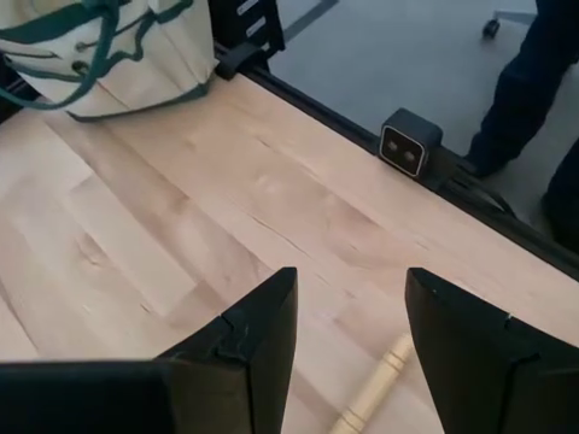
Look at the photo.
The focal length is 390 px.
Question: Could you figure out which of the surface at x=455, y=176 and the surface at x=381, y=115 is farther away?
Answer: The surface at x=381, y=115 is farther.

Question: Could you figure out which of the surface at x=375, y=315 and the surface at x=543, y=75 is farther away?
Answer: The surface at x=543, y=75 is farther.

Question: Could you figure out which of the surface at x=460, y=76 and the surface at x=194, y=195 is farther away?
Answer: The surface at x=460, y=76 is farther.

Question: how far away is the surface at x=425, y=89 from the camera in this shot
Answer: 1.485 meters.

